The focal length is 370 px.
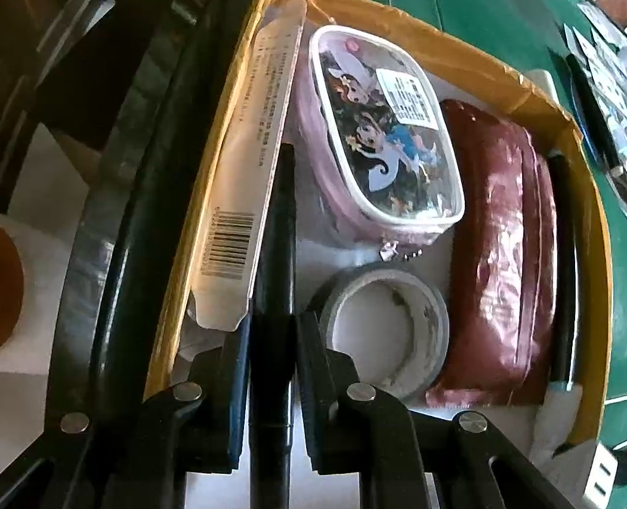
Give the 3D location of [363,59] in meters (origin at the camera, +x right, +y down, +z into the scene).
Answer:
(0.024, -0.085, 0.144)

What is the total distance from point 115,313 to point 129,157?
70mm

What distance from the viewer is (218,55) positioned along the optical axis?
16.3 cm

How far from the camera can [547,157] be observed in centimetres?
19.5

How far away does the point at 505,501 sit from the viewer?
0.182 feet

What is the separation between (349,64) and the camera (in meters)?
0.140

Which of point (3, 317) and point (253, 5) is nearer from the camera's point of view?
point (253, 5)

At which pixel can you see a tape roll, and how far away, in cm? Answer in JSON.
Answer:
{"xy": [385, 323], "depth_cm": 15.0}

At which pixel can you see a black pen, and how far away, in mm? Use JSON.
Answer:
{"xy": [272, 300], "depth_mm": 119}

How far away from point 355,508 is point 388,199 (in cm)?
13.0

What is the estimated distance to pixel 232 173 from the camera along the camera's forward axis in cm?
11.3

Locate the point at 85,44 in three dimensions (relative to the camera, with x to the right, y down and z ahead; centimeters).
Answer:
(-36.6, -34.7, 44.7)

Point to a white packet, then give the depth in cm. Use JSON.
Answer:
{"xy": [241, 163], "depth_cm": 11.4}

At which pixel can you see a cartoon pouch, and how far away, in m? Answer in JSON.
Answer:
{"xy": [385, 133], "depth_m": 0.136}

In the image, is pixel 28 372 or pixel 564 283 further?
pixel 28 372

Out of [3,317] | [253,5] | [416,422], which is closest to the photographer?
[416,422]

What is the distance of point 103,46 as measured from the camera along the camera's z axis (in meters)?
0.457

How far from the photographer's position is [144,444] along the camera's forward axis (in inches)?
2.36

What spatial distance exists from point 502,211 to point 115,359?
18.3 centimetres

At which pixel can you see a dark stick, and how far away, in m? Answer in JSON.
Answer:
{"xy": [567, 264], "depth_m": 0.171}

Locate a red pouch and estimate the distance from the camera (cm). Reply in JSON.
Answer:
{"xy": [498, 258], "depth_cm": 15.6}

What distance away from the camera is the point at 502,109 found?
0.195 m

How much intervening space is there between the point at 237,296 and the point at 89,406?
0.085 metres
